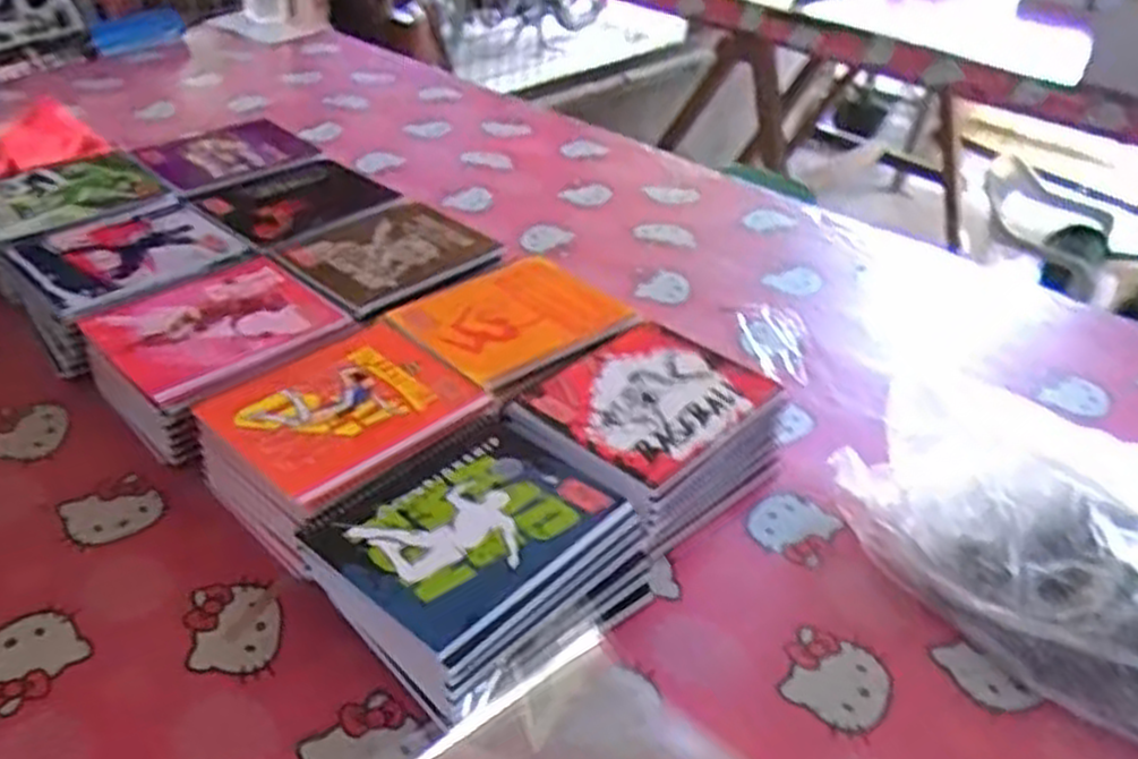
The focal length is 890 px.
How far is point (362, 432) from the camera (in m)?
0.718
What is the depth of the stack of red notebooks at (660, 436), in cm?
77.9
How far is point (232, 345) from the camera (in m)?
0.800
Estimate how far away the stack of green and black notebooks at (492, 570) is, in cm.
65.0
